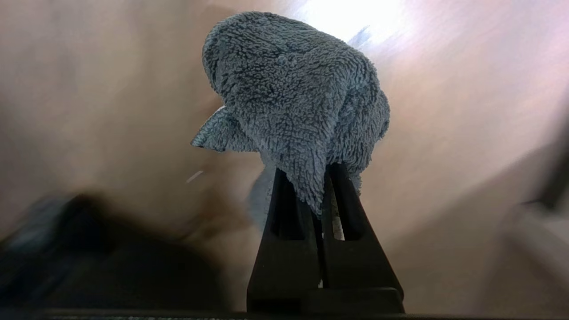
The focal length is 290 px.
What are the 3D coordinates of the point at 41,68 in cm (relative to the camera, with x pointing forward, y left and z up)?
(40.7, 34.8, 12.8)

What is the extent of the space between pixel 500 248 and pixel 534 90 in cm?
33.0

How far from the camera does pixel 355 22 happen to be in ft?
1.31

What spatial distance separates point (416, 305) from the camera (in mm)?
661

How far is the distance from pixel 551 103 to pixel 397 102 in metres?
0.25

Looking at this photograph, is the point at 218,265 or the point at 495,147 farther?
the point at 218,265

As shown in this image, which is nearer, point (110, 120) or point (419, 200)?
point (110, 120)

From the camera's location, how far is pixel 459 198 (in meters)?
0.53

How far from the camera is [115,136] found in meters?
0.46

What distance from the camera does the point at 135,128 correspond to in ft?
1.49

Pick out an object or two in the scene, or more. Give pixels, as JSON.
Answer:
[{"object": "fluffy dark grey cloth", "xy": [294, 98]}]

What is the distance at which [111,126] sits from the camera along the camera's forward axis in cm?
45.0

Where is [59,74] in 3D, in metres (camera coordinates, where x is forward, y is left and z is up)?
(0.412, 0.326, 0.120)

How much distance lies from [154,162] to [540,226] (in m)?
0.68

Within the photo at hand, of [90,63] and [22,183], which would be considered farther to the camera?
[22,183]

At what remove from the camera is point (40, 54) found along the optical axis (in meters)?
0.40

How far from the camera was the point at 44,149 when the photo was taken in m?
0.46

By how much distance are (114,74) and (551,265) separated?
0.76 metres
